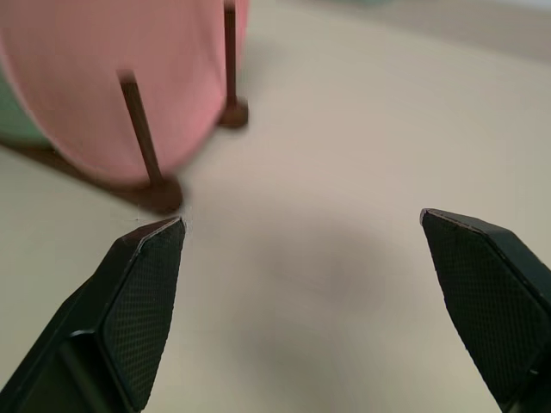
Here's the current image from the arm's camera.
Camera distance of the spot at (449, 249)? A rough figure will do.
9 cm.
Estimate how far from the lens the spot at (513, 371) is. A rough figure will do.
6 cm.
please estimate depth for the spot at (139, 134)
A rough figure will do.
19 cm.
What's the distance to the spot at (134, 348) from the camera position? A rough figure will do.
7 cm.
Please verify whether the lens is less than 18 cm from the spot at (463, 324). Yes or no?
Yes.
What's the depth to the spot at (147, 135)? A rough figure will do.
19 cm.
